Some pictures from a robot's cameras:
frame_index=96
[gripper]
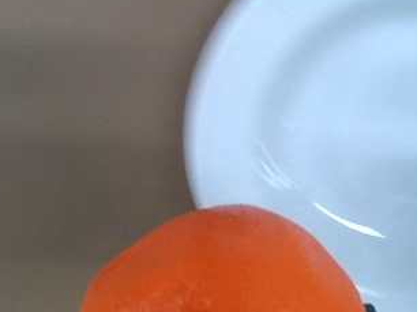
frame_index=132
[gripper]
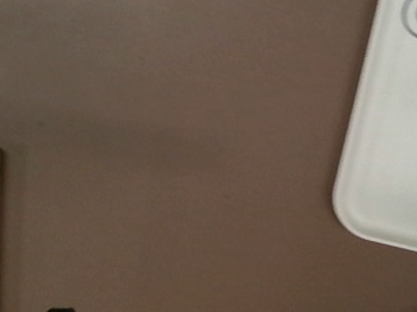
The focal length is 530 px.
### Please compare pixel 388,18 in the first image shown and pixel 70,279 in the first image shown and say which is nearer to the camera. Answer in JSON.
{"estimate": "pixel 388,18 in the first image shown"}

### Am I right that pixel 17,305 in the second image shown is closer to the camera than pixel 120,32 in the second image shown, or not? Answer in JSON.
{"estimate": false}

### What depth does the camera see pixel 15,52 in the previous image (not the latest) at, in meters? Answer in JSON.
{"estimate_m": 0.296}

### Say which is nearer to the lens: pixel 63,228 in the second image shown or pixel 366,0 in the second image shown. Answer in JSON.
{"estimate": "pixel 366,0 in the second image shown"}

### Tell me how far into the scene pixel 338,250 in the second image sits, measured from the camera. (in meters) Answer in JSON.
{"estimate_m": 0.416}

